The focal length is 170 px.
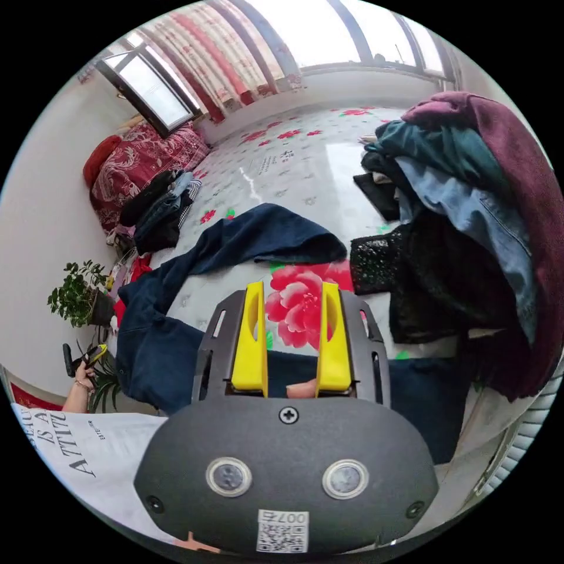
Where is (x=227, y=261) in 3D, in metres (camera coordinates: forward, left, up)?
(0.439, 0.155, 0.078)

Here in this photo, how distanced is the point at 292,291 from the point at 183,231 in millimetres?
641

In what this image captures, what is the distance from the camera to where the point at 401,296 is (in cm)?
24.7

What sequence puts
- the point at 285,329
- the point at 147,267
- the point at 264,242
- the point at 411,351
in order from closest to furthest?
the point at 411,351 → the point at 285,329 → the point at 264,242 → the point at 147,267

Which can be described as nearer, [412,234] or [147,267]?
[412,234]

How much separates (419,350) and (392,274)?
5.86 inches

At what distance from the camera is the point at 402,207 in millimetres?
311

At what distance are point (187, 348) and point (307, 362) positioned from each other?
0.32 m

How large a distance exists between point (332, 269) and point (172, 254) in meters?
0.66

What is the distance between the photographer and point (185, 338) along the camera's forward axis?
39.5 centimetres

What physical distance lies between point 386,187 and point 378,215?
0.12m

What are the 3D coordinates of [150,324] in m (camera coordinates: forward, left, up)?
(0.455, 0.457, -0.120)

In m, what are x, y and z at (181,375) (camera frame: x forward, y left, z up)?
(0.348, 0.266, -0.223)

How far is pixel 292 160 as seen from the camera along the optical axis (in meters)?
0.58

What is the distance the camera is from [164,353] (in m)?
0.39

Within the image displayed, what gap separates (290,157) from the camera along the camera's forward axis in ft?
1.97

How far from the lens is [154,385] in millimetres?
351

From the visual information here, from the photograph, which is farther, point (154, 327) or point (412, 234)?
point (154, 327)

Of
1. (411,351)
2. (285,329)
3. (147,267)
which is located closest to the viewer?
(411,351)

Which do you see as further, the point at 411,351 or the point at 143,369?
the point at 143,369

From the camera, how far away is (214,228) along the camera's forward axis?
0.48m

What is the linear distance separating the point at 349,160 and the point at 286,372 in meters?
0.68

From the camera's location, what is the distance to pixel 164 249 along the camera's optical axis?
2.241 feet
